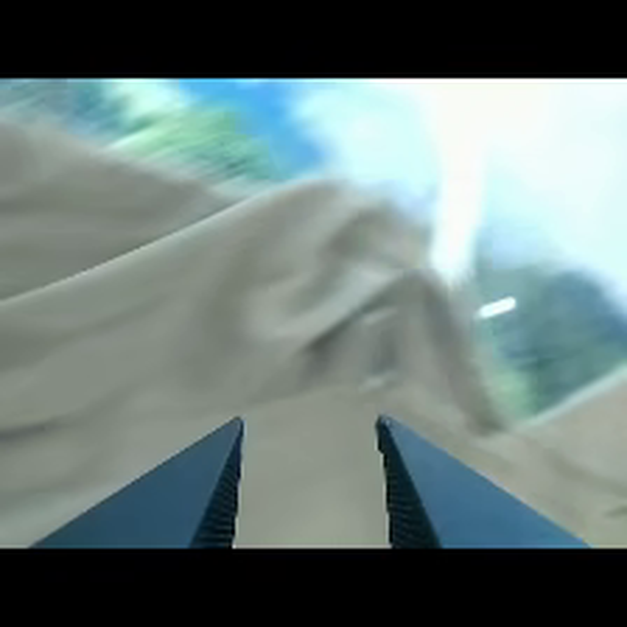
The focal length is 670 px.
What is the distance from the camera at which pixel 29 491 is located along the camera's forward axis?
0.344 metres

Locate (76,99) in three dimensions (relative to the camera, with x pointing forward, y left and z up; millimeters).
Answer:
(412, 132, 139)

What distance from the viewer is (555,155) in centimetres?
67.2

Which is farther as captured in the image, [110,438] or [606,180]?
[606,180]

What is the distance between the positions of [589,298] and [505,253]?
121 millimetres

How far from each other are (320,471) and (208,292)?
138 mm

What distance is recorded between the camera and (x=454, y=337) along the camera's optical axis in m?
0.542

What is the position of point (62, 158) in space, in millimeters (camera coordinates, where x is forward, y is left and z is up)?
(397, 135, 99)

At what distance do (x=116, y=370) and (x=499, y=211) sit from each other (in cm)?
39.1

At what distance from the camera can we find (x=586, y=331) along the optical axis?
64.4 cm

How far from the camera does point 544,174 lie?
2.150 ft

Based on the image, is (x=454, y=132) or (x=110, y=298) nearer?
(x=110, y=298)

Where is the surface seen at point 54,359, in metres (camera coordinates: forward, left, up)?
(0.366, 0.129, -0.019)

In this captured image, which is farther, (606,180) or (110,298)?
(606,180)

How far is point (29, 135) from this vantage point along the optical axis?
0.390 meters

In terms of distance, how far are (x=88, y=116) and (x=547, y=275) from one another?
0.432 metres

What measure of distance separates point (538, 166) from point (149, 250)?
0.422 m

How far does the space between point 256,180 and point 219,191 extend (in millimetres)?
32

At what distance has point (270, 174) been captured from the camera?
0.479 metres

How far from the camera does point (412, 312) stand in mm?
523

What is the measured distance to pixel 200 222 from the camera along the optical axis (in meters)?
0.435

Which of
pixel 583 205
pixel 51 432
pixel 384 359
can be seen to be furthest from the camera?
pixel 583 205

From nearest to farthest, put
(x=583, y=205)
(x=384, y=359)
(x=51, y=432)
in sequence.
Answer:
(x=51, y=432), (x=384, y=359), (x=583, y=205)
